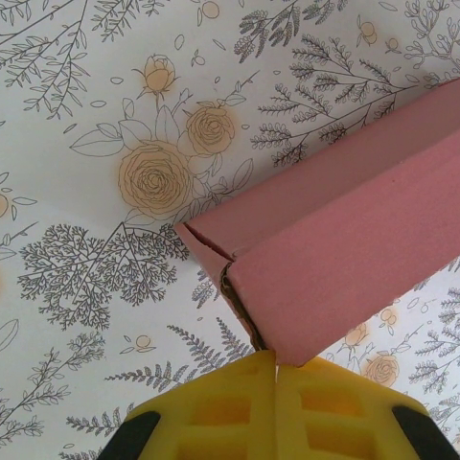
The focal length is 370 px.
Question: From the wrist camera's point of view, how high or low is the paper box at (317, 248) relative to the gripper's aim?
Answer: up: 2.5 centimeters

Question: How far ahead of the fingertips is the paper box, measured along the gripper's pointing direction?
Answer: 1.6 centimeters

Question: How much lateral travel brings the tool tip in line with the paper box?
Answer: right: 1.1 centimeters

